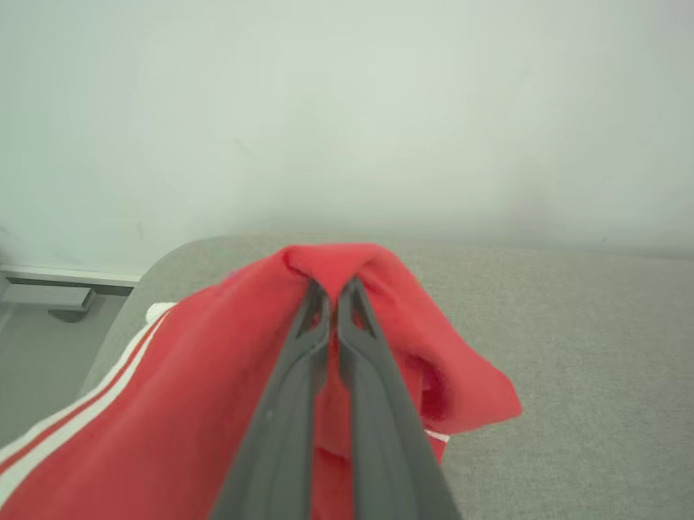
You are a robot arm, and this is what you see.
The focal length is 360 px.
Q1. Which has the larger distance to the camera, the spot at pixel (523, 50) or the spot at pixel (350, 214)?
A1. spot at pixel (350, 214)

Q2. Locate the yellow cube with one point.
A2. no yellow cube visible

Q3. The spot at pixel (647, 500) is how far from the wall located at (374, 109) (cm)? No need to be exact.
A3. 38

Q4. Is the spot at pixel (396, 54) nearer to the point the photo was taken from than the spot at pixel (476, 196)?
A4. yes

